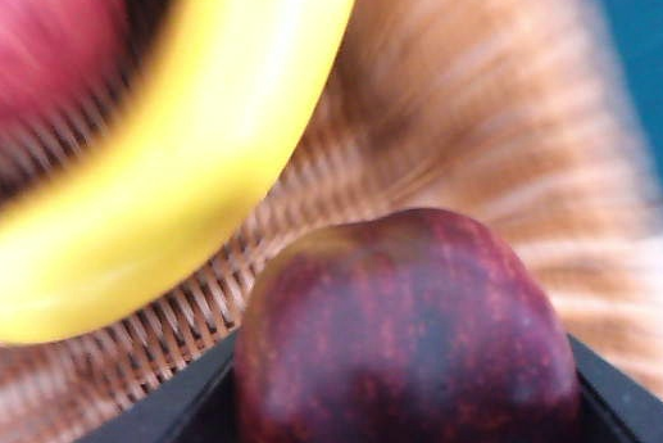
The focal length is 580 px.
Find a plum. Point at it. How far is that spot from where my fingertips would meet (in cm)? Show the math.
Where the fingertips would meet: pixel (403, 338), depth ~ 12.3 cm
Plum: pixel (409, 365), depth ~ 8.3 cm
Ahead = object depth - fingertip depth = 8.3 - 12.3 = -4.0 cm
Right of the fingertips ~ 0.1 cm
Down from the fingertips ~ -0.6 cm
Total distance = sqrt(ahead**2 + right**2 + down**2) = sqrt((-4.0)**2 + 0.1**2 + (-0.6)**2) = 4.0 cm
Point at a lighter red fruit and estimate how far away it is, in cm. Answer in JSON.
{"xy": [35, 12], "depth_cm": 13.8}
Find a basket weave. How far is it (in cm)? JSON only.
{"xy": [491, 120], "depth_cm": 17.4}
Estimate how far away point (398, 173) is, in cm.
21.3
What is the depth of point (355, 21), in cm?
20.7
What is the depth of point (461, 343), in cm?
8.5
